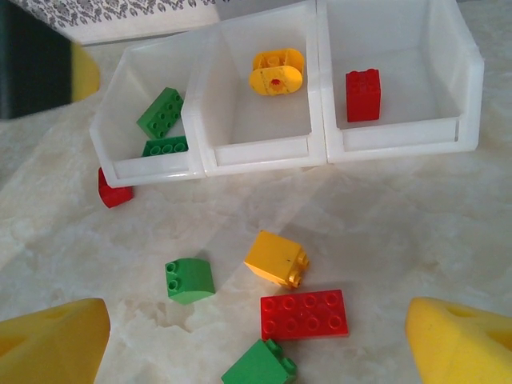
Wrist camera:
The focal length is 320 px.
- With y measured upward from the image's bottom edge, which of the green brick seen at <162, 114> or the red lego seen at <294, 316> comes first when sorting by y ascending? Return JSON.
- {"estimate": "the red lego"}
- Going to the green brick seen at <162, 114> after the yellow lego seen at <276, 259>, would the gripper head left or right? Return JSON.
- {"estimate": "left"}
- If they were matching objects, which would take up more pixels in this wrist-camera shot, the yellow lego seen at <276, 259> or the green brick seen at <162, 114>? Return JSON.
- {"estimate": "the yellow lego"}
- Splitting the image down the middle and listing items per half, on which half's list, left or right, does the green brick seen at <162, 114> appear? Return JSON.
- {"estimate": "left"}
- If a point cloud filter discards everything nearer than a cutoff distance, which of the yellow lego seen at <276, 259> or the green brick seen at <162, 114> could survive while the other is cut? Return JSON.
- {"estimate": "the green brick"}
